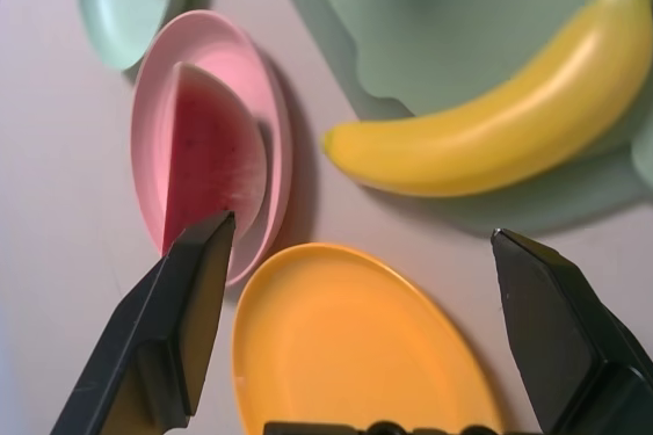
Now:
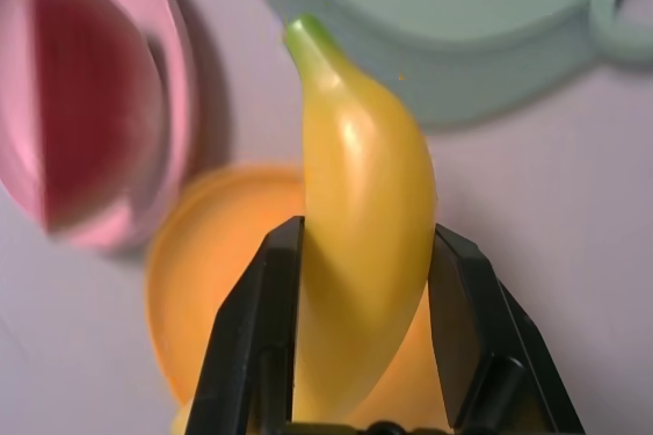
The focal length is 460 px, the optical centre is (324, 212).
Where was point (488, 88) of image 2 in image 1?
[537, 206]
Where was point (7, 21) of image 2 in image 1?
[163, 98]
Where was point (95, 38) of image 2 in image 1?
[217, 127]
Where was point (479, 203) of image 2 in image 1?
hidden
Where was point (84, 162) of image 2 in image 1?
[197, 223]
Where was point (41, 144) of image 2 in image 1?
[167, 208]
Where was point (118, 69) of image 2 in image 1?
[232, 150]
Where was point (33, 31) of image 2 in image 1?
[173, 123]
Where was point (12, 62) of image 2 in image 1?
[162, 128]
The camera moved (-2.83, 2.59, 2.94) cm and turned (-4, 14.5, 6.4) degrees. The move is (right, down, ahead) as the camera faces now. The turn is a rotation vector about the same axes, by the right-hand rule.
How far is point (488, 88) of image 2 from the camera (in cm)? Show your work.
In image 1: (537, 206)
Lens distortion: small
Corrected for the turn = (537, 206) rotated by (4, -14.5, -6.4) degrees = (405, 160)
Shift in x = 405 − 488 = -83 px
Pixels from centre = 405 − 324 = 81 px
Depth = (focal length × move right − pixels from centre × move ahead) ÷ shift = (460 × (-2.83) − 81 × 2.94) ÷ (-83) = (-1301.8 − 238.14) ÷ (-83) = -1539.94 ÷ (-83) = 18.6 cm
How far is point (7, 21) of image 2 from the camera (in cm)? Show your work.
In image 1: (163, 98)
Lens distortion: small
Corrected for the turn = (163, 98) rotated by (4, -14.5, -6.4) degrees = (-5, 73)
Shift in y = 73 − 21 = 52 px
Pixels from centre = 73 − 212 = -139 px
Depth = (focal length × move down − pixels from centre × move ahead) ÷ shift = (460 × 2.59 − (-139) × 2.94) ÷ 52 = (1191.4 − (-408.66)) ÷ 52 = 1600.06 ÷ 52 = 30.8 cm
